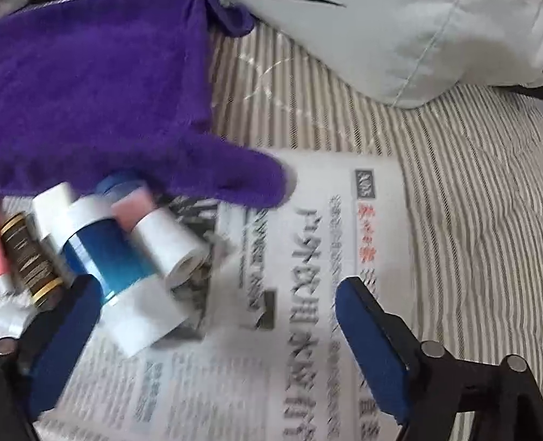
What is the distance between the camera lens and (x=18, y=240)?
15.8cm

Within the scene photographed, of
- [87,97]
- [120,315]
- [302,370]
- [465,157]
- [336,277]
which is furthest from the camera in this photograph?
[465,157]

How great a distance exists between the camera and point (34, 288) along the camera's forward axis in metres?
0.149

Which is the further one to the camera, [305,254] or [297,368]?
[305,254]

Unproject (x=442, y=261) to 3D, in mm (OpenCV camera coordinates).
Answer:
(113, 29, 195)

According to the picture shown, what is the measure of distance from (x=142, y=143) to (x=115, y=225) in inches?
1.94

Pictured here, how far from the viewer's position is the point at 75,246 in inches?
5.11

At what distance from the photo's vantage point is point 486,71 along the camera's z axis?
196 mm

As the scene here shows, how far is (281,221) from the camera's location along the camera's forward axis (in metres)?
0.191

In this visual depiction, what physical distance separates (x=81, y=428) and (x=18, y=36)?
0.378m

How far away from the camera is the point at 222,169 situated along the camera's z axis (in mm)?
174

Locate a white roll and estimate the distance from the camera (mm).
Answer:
[169, 238], 156 mm

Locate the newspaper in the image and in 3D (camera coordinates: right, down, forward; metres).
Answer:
(319, 362), at (0.027, 0.073, 0.160)

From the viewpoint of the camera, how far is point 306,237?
187 mm

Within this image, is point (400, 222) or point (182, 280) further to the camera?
point (400, 222)

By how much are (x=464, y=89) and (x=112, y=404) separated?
0.387m

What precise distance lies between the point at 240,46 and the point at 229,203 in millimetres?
163

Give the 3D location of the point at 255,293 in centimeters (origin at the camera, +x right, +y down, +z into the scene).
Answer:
(-0.8, 3.9, 17.3)

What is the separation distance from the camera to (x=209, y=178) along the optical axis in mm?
179

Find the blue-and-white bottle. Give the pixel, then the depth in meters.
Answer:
(115, 260), 0.134 meters
